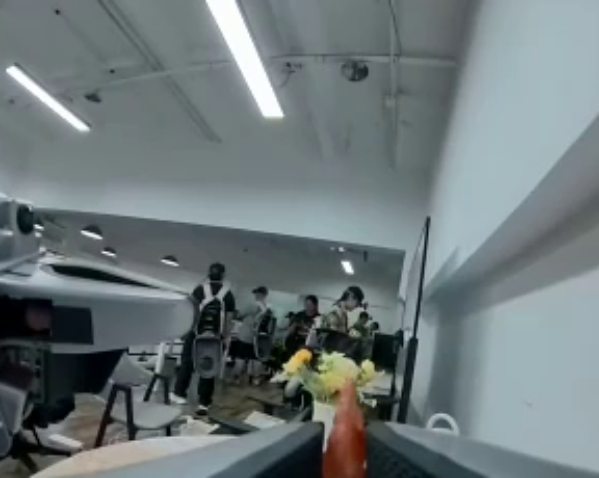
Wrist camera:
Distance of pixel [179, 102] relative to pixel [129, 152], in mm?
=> ~1691 mm
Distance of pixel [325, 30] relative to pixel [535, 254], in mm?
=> ~2173 mm
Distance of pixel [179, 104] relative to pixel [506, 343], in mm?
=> ~3867 mm
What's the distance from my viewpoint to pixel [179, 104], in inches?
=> ~138.6 in
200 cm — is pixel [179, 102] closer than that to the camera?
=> no
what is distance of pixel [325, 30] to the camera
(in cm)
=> ~216.2 cm
